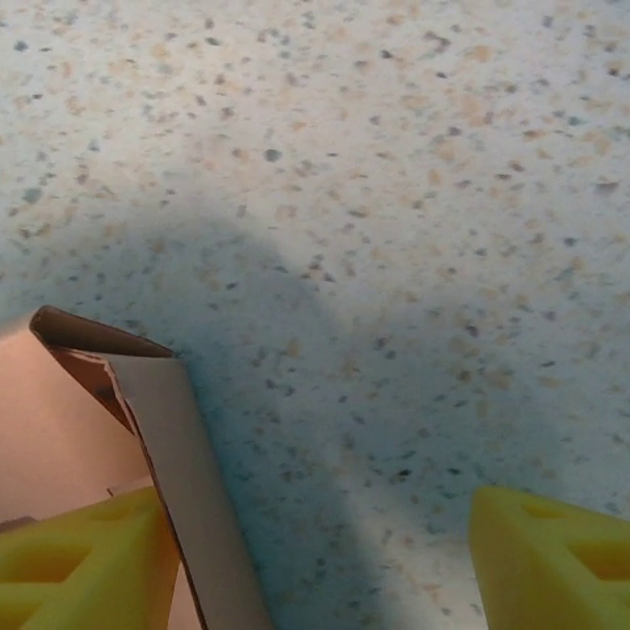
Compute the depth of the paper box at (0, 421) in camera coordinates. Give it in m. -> around 0.087 metres
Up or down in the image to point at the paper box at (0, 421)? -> up
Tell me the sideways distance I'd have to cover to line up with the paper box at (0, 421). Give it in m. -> 0.055 metres left
